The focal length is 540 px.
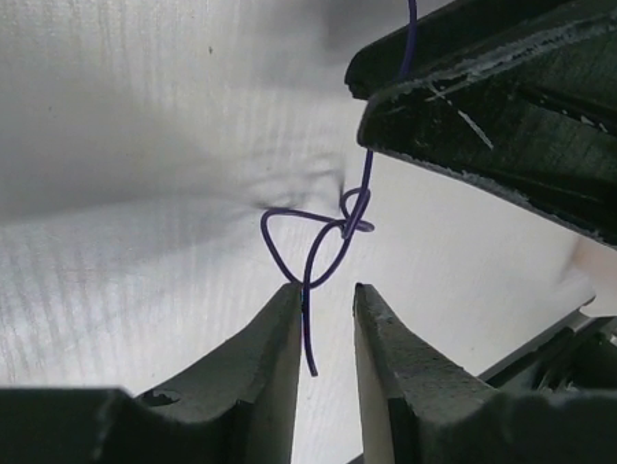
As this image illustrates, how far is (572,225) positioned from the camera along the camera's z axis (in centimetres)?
11.6

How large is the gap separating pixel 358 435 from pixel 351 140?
0.194 metres

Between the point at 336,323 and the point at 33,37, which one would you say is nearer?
the point at 33,37

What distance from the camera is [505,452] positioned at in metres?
0.031

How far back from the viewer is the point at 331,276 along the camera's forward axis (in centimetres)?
20.2

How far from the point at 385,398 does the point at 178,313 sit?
0.101 meters

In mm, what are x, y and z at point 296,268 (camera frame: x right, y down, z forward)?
(-4, 13, 186)

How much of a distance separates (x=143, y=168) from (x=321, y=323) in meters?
0.109

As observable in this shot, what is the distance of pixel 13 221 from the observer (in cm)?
11.6

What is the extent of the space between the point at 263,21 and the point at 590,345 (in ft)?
1.760

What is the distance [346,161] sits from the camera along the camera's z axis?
0.174 m

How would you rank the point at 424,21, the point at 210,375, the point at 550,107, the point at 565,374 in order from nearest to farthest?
the point at 210,375
the point at 550,107
the point at 424,21
the point at 565,374

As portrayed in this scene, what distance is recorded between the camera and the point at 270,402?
2.79 inches

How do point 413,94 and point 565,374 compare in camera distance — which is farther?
point 565,374

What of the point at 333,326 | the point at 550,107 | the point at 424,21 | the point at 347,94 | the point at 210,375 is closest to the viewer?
the point at 210,375

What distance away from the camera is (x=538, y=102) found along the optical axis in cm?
10.6

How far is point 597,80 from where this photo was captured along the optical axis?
0.103 m

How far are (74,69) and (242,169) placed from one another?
51 millimetres

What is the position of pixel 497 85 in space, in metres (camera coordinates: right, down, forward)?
(0.038, -0.029, 0.105)

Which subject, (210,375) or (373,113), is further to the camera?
(373,113)

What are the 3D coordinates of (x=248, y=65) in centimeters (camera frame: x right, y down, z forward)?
(-1.5, -4.1, 13.3)

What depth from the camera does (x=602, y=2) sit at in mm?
97

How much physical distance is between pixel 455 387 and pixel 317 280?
121 millimetres
